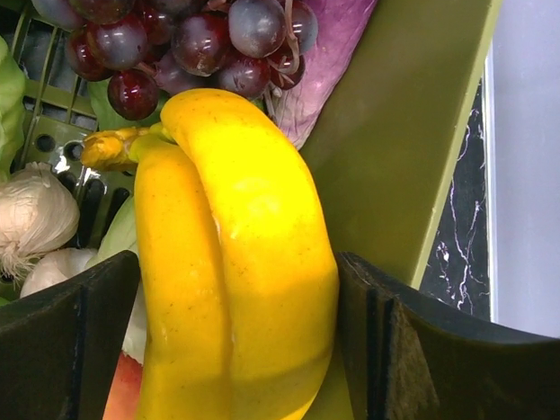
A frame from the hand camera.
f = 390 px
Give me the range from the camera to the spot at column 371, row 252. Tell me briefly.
Looks like 0.152 meters.
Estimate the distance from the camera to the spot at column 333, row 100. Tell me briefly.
Roughly 0.205 meters.
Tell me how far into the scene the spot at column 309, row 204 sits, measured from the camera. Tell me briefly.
0.117 meters.
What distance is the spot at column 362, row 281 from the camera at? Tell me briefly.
About 0.110 meters from the camera.
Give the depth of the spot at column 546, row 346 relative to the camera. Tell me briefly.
About 0.046 meters.
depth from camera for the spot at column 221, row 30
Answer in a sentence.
The depth is 0.133 meters.
